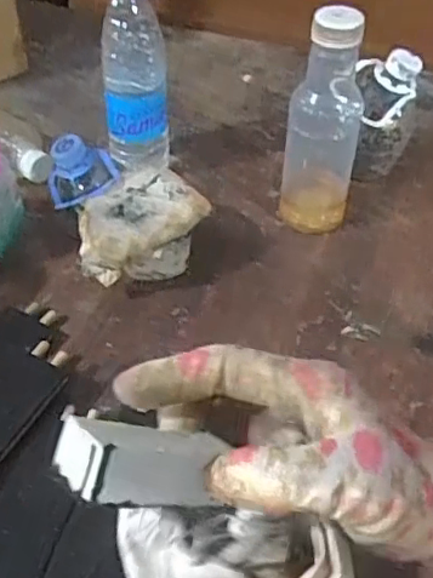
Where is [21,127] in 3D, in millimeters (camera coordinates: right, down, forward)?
(-217, -179, 754)

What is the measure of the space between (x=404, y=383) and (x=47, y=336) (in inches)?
11.79

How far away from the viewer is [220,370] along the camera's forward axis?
11.00 inches

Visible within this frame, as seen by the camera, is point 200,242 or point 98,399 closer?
point 98,399

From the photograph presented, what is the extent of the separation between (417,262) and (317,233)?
0.320 feet

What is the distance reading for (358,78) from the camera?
2.189 ft

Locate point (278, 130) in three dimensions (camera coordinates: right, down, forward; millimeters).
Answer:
(70, -181, 792)

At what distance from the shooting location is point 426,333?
60.1 cm

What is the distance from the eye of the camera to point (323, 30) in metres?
0.556

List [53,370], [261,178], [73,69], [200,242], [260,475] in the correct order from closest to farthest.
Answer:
1. [260,475]
2. [53,370]
3. [200,242]
4. [261,178]
5. [73,69]

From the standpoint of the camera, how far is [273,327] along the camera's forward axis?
0.608 metres

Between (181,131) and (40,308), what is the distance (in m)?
0.308

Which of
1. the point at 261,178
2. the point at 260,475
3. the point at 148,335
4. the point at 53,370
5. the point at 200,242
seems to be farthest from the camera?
the point at 261,178

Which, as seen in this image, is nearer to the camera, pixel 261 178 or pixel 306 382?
pixel 306 382

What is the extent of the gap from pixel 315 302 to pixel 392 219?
14.0cm

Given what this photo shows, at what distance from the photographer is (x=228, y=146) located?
771 millimetres

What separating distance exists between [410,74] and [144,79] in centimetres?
25.0

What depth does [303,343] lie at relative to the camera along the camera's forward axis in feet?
1.951

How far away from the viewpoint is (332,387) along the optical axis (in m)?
0.277

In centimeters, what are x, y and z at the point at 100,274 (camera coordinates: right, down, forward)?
(-10.5, -1.3, 61.3)

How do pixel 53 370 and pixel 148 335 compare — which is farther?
pixel 148 335

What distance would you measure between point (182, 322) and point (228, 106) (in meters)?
0.332

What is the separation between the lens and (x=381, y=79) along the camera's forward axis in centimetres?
66.7
